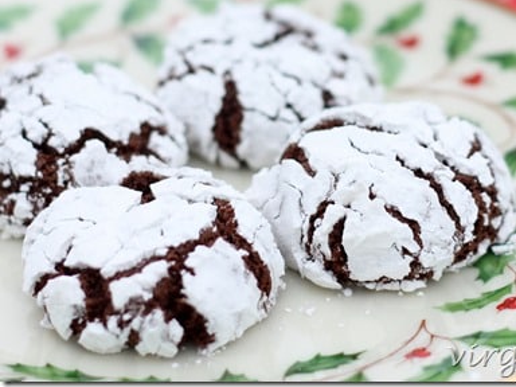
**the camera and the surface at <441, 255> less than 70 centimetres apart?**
Yes

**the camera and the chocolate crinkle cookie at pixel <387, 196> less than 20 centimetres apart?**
No

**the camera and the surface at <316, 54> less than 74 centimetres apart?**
Yes

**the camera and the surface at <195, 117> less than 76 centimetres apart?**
Yes

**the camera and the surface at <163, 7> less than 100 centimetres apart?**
Yes

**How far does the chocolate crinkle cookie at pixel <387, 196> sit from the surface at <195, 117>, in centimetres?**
6.3

